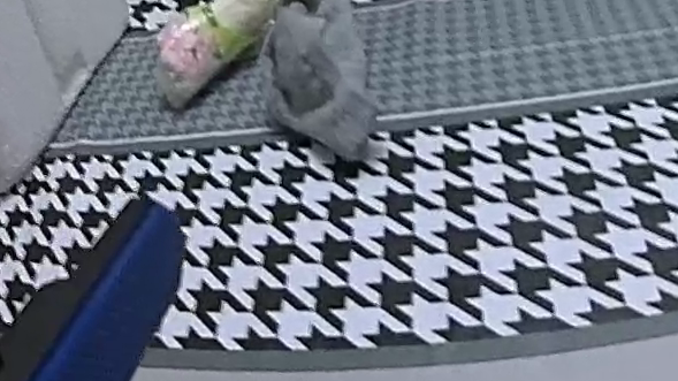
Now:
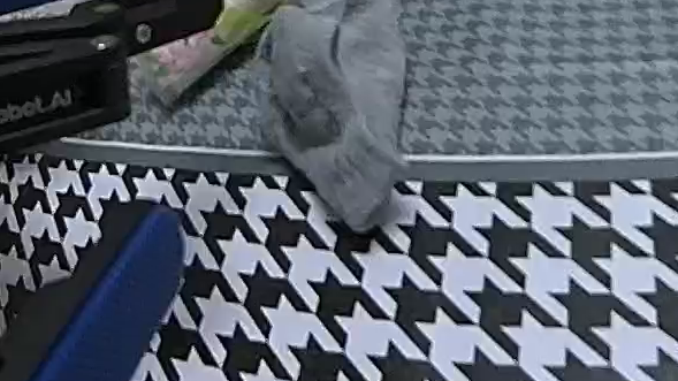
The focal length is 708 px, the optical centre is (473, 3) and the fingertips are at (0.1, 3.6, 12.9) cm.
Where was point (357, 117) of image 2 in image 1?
[344, 81]
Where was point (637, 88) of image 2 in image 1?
[533, 60]
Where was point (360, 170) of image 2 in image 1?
[351, 114]
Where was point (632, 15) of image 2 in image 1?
[525, 17]
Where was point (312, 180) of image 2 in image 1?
[311, 135]
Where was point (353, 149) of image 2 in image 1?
[346, 100]
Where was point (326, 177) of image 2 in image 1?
[324, 127]
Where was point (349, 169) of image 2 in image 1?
[342, 115]
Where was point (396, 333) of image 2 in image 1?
[388, 221]
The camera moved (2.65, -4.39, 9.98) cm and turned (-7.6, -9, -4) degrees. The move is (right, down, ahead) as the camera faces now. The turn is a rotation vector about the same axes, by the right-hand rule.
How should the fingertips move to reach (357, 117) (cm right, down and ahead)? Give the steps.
Same point in image 1: (344, 81)
Lens distortion: small
With the camera's turn undone = (344, 81) rotated by (7.6, 9, 4) degrees = (455, -19)
Disparity in y = -19 - 117 = -136 px
Pixels from centre = -19 - 3 = -22 px
Depth = (focal length * move down - pixels from centre * move ahead) / disparity = (708 * (-4.39) - (-22) * 9.98) / (-136) = (-3108.12 - (-219.56)) / (-136) = -2888.56 / (-136) = 21.2 cm
Right of the camera: about -3.6 cm
Down from the camera: about 3.5 cm
From the fingertips = (right, down, depth) - fingertips = (-3.6, 3.5, 21.2) - (0.1, 3.6, 12.9) = (-3.7, -0.1, 8.3) cm
Is that point where the fingertips would close? no
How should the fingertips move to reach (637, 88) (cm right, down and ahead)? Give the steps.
Same point in image 1: (533, 60)
Lens distortion: small
With the camera's turn undone = (533, 60) rotated by (7.6, 9, 4) degrees = (646, -26)
Disparity in y = -26 - 88 = -114 px
Pixels from centre = -26 - 3 = -29 px
Depth = (focal length * move down - pixels from centre * move ahead) / disparity = (708 * (-4.39) - (-29) * 9.98) / (-114) = (-3108.12 - (-289.42)) / (-114) = -2818.7 / (-114) = 24.7 cm
Right of the camera = (x - centre x) * depth / focal length = (637 - 473) * 24.7 / 708 = 5.7 cm
Down from the camera = (y - centre y) * depth / focal length = (88 - 3) * 24.7 / 708 = 3.0 cm
From the fingertips = (right, down, depth) - fingertips = (5.7, 3.0, 24.7) - (0.1, 3.6, 12.9) = (5.6, -0.6, 11.8) cm
Is that point where the fingertips would close? no
